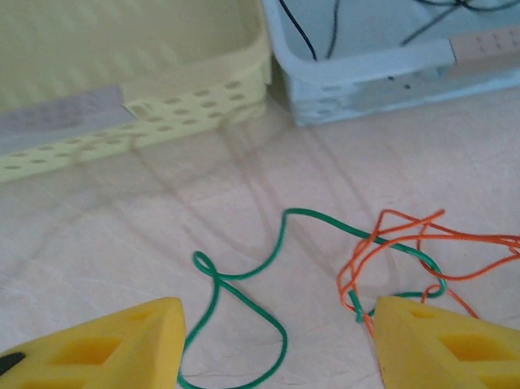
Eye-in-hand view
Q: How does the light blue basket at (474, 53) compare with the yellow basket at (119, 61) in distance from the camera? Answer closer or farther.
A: closer
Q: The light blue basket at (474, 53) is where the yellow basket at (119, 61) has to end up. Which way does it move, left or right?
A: right
